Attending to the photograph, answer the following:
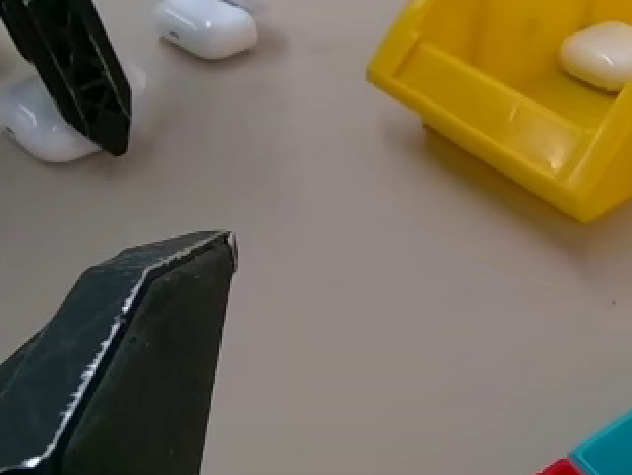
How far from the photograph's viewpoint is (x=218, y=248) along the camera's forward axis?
9.9 centimetres

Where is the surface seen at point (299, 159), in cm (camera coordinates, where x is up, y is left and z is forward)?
(3.3, 0.6, 34.1)

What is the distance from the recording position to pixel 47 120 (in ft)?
1.075

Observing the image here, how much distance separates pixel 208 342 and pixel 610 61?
32.7cm

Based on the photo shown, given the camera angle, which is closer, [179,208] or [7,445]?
[7,445]

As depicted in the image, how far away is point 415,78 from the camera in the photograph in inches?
12.67

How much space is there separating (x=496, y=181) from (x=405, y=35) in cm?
7.2

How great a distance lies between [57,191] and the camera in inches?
12.72

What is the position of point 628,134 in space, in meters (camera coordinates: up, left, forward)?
(0.036, -0.109, 0.267)

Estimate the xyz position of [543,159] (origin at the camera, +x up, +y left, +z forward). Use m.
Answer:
(0.028, -0.082, 0.281)

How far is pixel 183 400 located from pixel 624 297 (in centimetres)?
22.8

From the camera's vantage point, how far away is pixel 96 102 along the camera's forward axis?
320 millimetres

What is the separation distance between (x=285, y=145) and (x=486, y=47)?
104 millimetres

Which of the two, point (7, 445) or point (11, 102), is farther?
point (11, 102)

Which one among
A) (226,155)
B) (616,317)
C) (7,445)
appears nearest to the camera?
(7,445)

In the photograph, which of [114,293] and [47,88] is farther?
[47,88]

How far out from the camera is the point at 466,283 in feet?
0.924

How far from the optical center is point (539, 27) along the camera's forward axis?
379 millimetres

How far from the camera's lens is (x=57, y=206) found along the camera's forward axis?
316 millimetres

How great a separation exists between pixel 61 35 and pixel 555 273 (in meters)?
0.200

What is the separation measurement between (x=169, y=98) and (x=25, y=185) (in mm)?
81

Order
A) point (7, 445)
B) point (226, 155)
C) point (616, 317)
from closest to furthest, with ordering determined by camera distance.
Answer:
1. point (7, 445)
2. point (616, 317)
3. point (226, 155)

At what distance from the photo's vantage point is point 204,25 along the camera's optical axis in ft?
1.282
